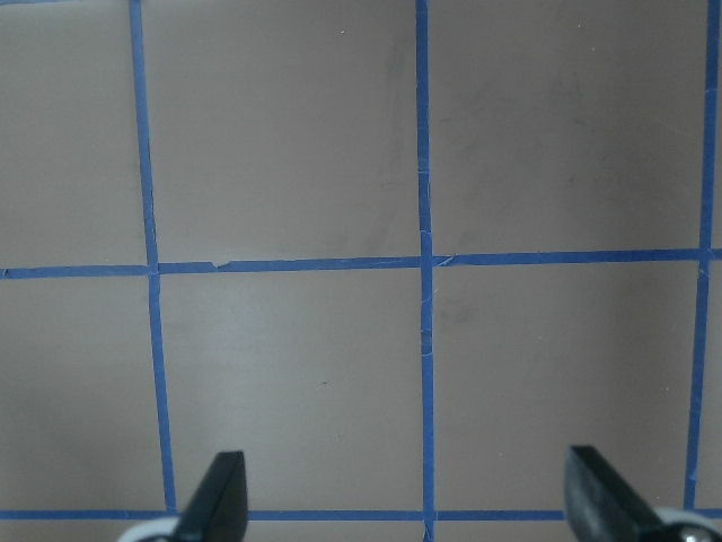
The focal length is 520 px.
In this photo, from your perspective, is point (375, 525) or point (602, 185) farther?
point (375, 525)

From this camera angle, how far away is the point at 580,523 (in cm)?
13.4

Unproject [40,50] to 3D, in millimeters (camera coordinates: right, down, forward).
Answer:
(-280, -191, 452)

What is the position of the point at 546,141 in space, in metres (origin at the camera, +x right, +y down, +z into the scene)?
(0.153, -0.108, 0.439)

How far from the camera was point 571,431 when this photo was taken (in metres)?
0.47

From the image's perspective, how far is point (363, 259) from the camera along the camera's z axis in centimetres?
46.0

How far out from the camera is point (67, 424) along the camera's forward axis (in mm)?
494

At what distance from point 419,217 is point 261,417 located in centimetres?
23.2

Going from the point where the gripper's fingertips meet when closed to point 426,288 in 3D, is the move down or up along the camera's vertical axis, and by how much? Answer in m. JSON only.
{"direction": "up", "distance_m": 0.042}

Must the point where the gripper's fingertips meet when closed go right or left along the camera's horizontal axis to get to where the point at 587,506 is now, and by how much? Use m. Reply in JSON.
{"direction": "right", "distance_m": 0.044}

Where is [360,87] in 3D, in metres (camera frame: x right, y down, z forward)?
(-0.002, -0.154, 0.442)

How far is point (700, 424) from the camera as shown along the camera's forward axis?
0.46 metres

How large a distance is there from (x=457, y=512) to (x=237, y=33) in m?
0.47

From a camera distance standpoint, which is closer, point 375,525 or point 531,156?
point 531,156

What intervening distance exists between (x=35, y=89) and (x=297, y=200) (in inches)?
9.80

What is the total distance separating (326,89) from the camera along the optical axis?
1.454 ft

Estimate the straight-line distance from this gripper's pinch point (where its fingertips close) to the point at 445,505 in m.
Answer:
0.37

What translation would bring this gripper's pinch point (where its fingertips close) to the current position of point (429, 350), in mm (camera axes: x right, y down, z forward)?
(47, 13, 307)

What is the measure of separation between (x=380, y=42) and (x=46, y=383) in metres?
0.43

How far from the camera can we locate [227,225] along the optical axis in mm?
462

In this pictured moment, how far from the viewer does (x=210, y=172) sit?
457mm

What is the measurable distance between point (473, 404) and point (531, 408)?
0.171 feet

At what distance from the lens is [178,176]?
0.46 m

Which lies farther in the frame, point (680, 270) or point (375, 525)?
point (375, 525)

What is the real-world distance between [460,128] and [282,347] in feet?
0.81
